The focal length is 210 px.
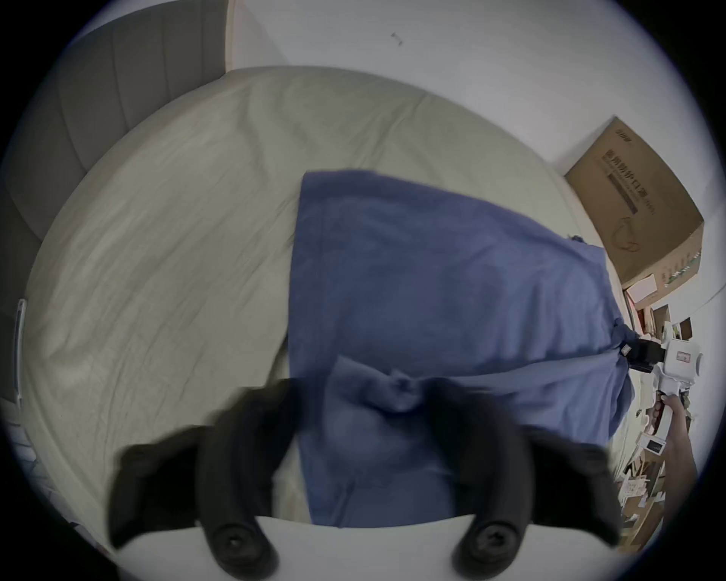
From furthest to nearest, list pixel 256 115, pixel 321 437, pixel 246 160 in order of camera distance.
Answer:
pixel 256 115 > pixel 246 160 > pixel 321 437

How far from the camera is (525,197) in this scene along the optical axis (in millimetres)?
275

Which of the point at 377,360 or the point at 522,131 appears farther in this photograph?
the point at 522,131

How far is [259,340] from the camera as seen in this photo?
10.8 cm

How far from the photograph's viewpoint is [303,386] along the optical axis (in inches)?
4.35

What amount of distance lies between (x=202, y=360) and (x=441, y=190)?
0.788 feet

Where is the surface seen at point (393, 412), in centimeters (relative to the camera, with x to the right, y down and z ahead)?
(1.7, 7.0, 11.0)

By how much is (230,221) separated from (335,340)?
4.54 inches

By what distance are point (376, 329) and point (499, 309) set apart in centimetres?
11.6

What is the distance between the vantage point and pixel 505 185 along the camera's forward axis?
0.882ft

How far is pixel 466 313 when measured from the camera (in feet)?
0.512

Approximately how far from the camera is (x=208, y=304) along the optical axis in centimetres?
10.8

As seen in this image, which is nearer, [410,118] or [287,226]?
[287,226]

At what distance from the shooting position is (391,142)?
22.9 centimetres

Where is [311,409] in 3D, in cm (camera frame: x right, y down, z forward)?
(-2.9, 6.6, 10.7)

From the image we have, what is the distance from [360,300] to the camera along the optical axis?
138 millimetres

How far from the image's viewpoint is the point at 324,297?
0.125 meters

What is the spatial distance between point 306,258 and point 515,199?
32.2 cm

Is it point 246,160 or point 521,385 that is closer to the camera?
point 521,385

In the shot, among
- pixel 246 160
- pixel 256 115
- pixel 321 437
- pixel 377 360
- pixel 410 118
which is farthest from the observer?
pixel 410 118

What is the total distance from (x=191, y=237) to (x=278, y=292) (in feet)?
0.282

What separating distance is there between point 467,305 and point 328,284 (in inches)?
4.34

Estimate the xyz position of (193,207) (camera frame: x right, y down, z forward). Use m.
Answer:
(-0.139, -0.069, 0.132)
